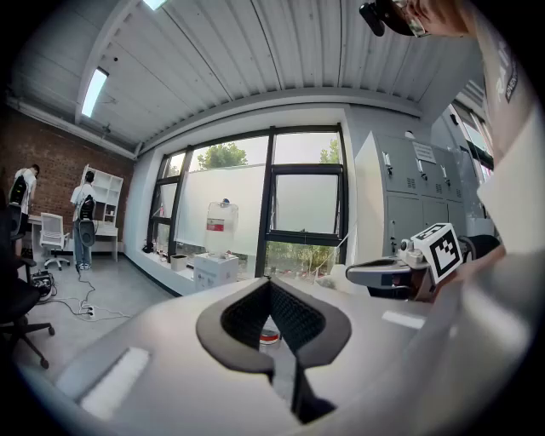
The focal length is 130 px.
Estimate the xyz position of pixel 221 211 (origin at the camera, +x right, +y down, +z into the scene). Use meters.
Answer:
(-0.413, -0.039, 1.036)

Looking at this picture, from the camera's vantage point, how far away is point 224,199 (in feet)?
3.882

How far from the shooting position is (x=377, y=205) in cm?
68.5

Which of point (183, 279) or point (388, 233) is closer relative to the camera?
point (388, 233)

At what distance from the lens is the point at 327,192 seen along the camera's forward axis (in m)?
1.464

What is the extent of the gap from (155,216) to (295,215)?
2811 millimetres

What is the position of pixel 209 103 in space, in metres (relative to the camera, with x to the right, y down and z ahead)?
(-0.960, -1.751, 1.490)

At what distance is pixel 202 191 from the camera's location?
6.362 ft

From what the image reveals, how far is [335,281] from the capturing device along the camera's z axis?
21.4cm

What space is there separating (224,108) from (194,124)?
62.5cm

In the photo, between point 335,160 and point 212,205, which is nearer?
point 212,205

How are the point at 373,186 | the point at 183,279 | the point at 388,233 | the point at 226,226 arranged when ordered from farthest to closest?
the point at 183,279
the point at 226,226
the point at 373,186
the point at 388,233

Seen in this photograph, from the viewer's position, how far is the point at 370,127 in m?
1.073

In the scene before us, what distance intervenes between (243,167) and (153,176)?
222.7cm

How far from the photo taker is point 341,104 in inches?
46.77

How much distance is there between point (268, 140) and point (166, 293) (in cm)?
273.4

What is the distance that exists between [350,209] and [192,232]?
2236mm

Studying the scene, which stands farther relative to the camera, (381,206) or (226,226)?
(226,226)

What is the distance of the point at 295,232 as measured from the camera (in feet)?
4.652

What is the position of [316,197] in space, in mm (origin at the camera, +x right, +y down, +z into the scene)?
(545, -221, 1490)

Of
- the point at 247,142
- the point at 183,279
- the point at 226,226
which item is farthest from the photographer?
the point at 247,142

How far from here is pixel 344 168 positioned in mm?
1344

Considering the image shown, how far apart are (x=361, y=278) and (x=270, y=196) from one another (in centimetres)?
142.5
